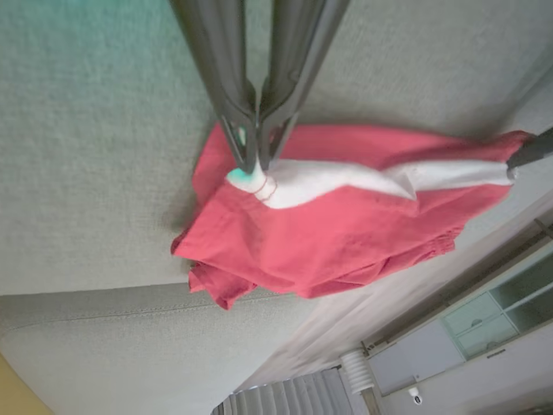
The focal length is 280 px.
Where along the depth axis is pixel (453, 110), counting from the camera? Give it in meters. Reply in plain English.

The depth is 0.20 m.

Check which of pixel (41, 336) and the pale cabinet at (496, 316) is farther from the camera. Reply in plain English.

The pale cabinet at (496, 316) is the more distant one.

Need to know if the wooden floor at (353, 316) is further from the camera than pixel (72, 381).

yes

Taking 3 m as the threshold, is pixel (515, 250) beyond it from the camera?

no

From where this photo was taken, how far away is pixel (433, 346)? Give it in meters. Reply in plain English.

About 2.31 m from the camera.

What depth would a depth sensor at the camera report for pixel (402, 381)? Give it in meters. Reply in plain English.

2.57 m from the camera.

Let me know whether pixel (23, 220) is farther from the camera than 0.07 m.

yes

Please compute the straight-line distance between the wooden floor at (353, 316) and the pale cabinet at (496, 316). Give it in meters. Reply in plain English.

It's about 0.91 m.

